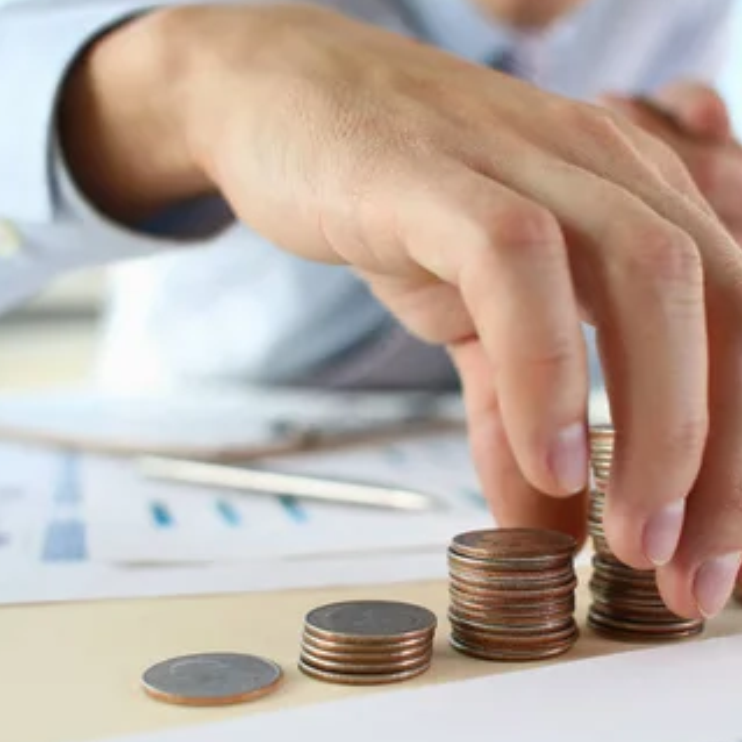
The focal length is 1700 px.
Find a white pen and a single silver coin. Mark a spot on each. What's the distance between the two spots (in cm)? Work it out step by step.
White pen: pixel (284, 484), depth ≈ 47.3 cm
Single silver coin: pixel (212, 680), depth ≈ 32.5 cm
Gap across the image ≈ 2.7 cm
Depth gap = 47.3 - 32.5 = 14.8 cm
Distance = sqrt(gap across the image^2 + depth gap^2) = sqrt(2.7^2 + 14.8^2) = 15.0 cm
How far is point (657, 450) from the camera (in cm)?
33.5
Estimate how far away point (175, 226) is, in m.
0.514
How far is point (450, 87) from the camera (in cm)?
37.5
